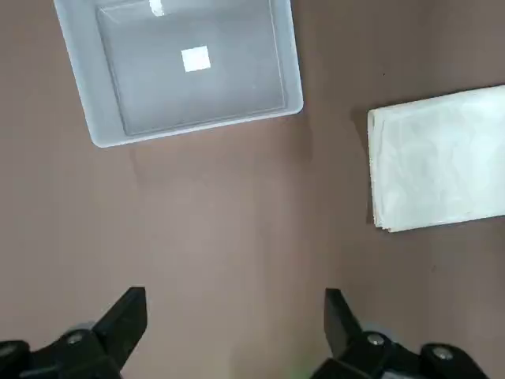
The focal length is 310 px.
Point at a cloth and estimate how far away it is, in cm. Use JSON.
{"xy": [437, 149], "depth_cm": 56.1}
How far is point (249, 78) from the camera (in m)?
0.539
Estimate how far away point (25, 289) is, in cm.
61.6
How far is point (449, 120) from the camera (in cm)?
54.8
